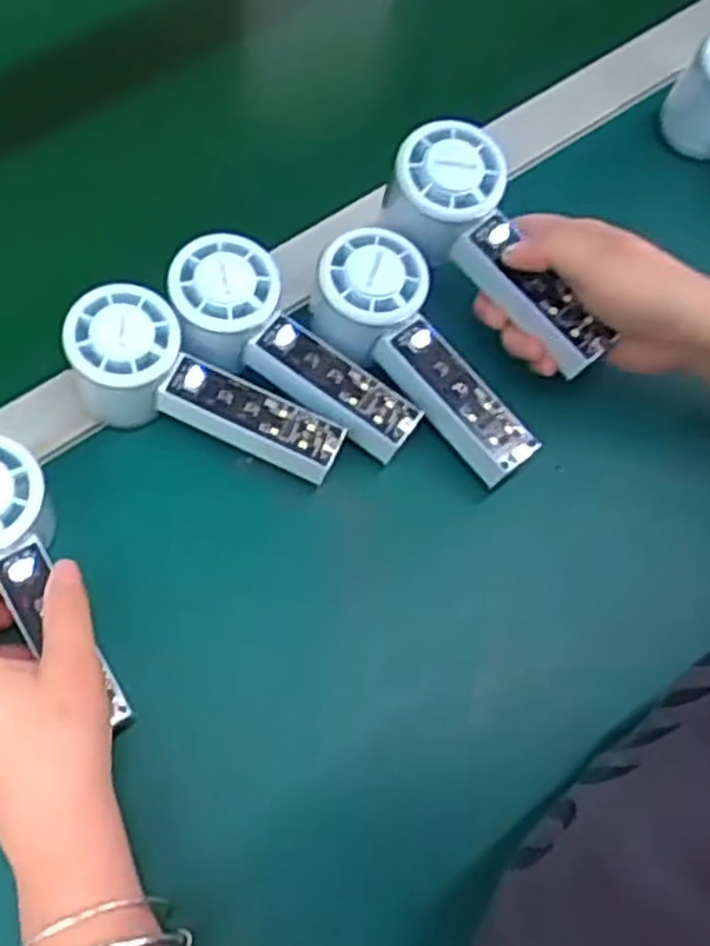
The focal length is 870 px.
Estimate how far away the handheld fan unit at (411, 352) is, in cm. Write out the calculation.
Opposite edges: (324, 251), (540, 447)
True span ≈ 15.8 cm
Span in the image = √((540 − 324)² + (447 − 251)²) = 292 px
Distance = focal length × true span ÷ span in the image = 870 × 15.8 ÷ 292 = 47.1 cm
